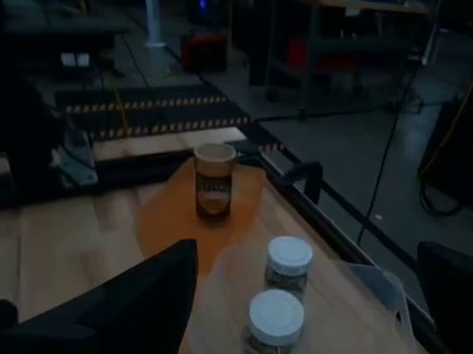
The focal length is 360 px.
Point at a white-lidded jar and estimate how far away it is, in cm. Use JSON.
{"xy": [277, 312], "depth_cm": 28.6}
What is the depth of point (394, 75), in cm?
351.4
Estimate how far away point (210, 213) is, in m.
0.519
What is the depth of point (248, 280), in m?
0.459
